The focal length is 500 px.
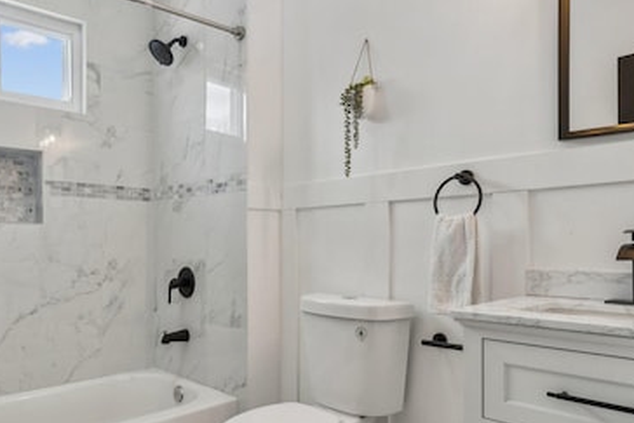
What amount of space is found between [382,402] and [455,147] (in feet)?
3.12

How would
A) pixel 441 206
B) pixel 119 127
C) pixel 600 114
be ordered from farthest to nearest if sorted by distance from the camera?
pixel 119 127 → pixel 441 206 → pixel 600 114

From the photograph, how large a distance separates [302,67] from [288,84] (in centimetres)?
11

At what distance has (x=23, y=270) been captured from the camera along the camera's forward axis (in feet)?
7.66

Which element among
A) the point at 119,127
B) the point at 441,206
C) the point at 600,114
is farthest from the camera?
the point at 119,127

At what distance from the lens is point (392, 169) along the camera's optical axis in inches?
78.3

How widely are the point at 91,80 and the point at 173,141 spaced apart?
1.72ft

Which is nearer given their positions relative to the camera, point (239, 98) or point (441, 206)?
point (441, 206)

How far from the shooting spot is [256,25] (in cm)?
240

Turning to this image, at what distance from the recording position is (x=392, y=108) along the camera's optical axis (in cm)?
201

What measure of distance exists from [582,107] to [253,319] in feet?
5.05

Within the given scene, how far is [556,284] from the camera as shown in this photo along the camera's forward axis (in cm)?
156

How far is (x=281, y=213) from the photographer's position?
243 cm

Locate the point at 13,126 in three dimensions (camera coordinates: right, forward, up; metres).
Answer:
(-1.46, 2.34, 0.41)

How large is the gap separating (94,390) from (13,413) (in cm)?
38

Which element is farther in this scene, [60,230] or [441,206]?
[60,230]

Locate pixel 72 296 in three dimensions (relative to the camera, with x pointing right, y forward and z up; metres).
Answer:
(-1.27, 2.50, -0.44)

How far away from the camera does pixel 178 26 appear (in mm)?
2743

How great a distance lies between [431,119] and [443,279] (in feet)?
1.95

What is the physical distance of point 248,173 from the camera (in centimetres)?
232

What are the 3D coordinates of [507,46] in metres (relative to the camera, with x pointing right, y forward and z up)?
(0.62, 1.73, 0.53)

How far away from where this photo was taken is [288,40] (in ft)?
8.07

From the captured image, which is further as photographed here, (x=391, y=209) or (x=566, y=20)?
(x=391, y=209)
